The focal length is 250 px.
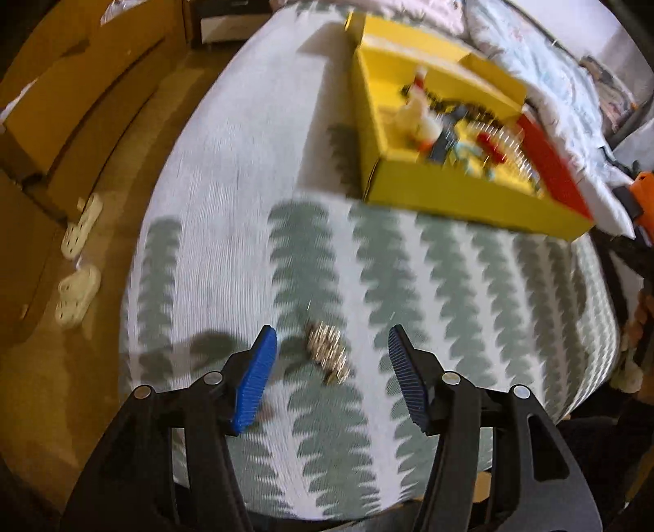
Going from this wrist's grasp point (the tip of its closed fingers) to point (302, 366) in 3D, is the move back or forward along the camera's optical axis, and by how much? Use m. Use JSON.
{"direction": "forward", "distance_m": 0.021}

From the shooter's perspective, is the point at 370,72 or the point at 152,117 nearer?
the point at 370,72

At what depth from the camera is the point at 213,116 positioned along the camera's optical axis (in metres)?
0.237

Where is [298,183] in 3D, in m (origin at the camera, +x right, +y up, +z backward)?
(-0.026, 0.070, -0.203)

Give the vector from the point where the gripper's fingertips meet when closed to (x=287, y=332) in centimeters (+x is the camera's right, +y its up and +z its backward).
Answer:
(-2.6, -0.8, -2.8)

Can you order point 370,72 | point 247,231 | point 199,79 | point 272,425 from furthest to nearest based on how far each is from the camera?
1. point 199,79
2. point 370,72
3. point 247,231
4. point 272,425

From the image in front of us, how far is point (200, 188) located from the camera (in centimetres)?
20.2

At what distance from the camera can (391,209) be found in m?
0.214

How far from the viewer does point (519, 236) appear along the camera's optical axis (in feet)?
0.774

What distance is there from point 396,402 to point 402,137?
25.9 cm

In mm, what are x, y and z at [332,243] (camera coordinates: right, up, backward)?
(3, 18, -191)

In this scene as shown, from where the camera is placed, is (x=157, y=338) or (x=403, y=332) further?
(x=157, y=338)

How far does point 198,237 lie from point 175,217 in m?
0.039

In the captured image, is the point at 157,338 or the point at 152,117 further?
the point at 152,117

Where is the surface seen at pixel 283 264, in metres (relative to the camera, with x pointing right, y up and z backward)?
(-0.032, 0.002, -0.178)

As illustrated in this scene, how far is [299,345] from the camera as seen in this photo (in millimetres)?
156

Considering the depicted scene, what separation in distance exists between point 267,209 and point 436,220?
0.155 m

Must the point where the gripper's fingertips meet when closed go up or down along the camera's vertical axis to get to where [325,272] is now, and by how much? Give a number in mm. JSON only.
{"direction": "up", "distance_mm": 31}

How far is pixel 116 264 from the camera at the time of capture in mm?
565

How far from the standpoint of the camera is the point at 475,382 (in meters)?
0.173

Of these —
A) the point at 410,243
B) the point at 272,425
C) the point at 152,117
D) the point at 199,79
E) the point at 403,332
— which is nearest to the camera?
the point at 403,332

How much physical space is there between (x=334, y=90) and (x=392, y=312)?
0.876 feet

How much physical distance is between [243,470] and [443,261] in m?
0.227

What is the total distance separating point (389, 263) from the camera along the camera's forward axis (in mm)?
196

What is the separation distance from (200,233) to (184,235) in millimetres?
17

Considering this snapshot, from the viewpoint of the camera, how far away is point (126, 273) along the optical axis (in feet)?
1.858

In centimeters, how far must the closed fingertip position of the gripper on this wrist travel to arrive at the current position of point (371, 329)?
5.3
